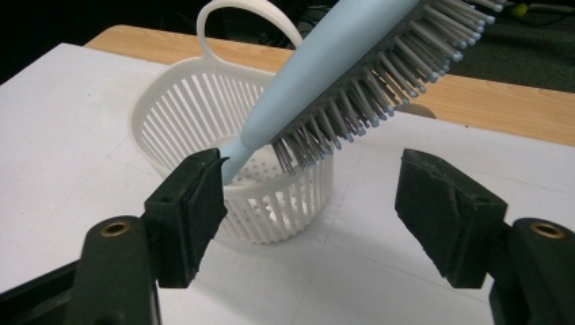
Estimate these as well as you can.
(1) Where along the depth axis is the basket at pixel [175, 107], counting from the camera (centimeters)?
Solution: 23
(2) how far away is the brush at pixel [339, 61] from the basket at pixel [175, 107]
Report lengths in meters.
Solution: 0.17
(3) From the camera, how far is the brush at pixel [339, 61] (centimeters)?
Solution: 9
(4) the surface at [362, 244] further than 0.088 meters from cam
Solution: yes
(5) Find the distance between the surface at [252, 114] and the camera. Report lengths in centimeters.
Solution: 13
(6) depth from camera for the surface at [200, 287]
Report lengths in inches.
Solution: 8
